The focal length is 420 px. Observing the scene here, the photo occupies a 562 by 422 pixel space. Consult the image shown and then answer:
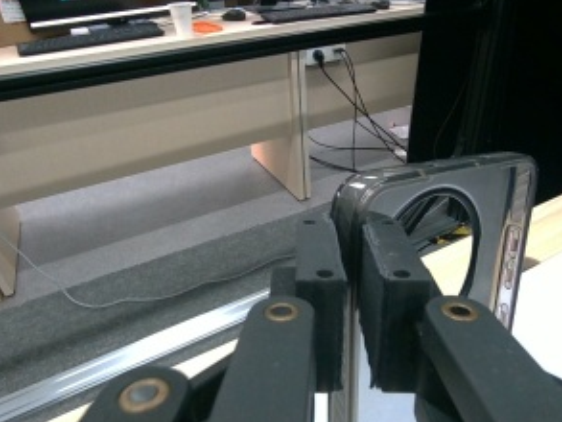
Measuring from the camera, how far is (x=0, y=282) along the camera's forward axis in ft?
5.047

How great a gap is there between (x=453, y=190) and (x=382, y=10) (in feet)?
5.526

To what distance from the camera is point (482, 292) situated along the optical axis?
150mm

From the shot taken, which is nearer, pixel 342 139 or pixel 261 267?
pixel 261 267

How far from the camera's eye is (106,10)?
5.269 ft

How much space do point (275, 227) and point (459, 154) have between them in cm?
78.6

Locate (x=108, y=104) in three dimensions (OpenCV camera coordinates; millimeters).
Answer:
(-558, -346, 1399)

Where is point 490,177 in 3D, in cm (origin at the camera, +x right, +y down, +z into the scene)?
(6.4, -1.0, 12.4)

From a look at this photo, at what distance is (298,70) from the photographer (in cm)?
157.4

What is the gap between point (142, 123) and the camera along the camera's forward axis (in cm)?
147.3

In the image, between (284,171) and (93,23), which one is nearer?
(93,23)

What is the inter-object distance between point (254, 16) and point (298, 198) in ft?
2.571

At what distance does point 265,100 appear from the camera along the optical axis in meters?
1.617

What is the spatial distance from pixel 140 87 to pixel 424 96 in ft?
3.209

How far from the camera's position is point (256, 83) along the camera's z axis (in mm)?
1565

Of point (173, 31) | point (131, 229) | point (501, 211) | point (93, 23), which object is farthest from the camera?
point (131, 229)

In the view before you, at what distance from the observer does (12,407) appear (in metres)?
1.176

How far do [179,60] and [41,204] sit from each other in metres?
1.547

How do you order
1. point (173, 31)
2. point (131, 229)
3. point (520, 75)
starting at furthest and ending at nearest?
point (131, 229)
point (173, 31)
point (520, 75)

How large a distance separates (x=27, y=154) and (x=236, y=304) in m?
0.821

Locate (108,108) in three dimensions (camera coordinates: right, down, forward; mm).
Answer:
(-559, -334, 1403)

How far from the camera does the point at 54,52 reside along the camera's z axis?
4.337 ft

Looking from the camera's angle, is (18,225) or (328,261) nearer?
(328,261)
